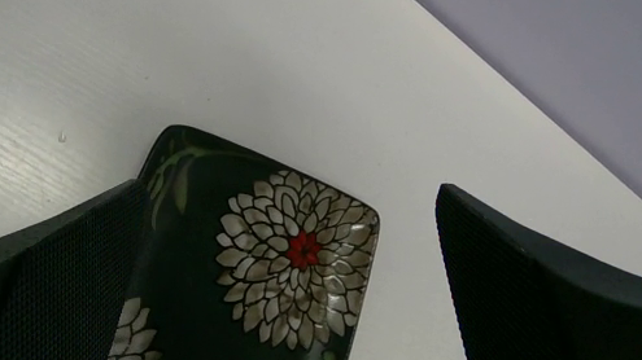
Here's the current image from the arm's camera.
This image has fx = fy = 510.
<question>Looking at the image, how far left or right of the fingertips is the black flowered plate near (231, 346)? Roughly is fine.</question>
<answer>Left: 48 mm.</answer>
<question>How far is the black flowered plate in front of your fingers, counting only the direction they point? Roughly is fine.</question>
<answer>About 25 mm.</answer>
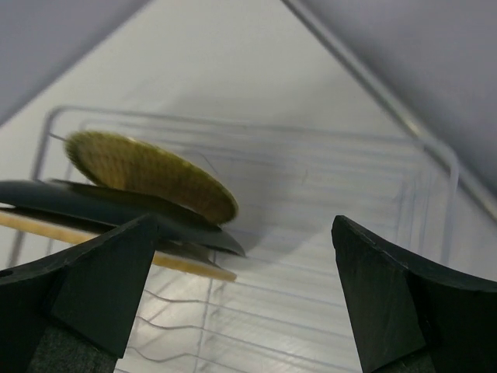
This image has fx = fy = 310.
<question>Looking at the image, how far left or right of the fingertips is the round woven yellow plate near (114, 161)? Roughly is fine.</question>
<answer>Left: 119 mm.</answer>
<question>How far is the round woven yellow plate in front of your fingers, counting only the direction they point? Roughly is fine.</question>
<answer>About 106 mm.</answer>
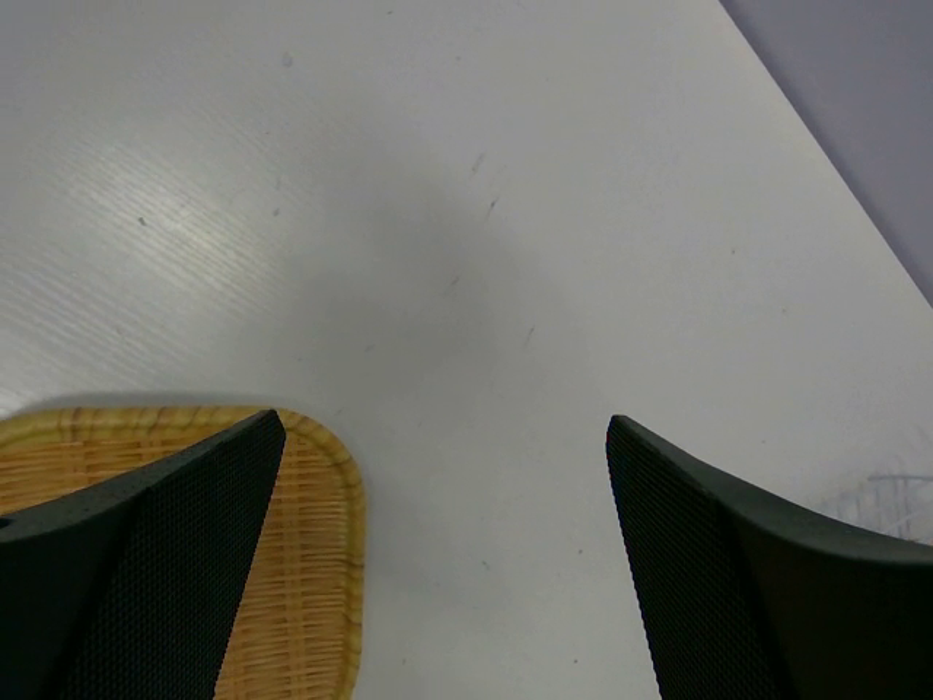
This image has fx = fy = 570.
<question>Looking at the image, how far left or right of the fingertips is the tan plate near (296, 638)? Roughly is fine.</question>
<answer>Left: 86 mm.</answer>
